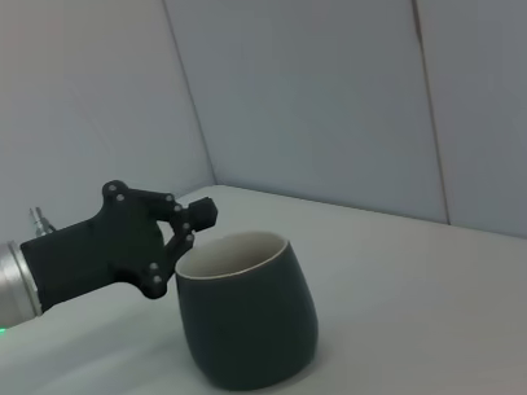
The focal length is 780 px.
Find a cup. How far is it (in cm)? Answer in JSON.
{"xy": [250, 316], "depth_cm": 50.6}
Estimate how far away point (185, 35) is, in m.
0.89
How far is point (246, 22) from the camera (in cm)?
78.2
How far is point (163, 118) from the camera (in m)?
0.96
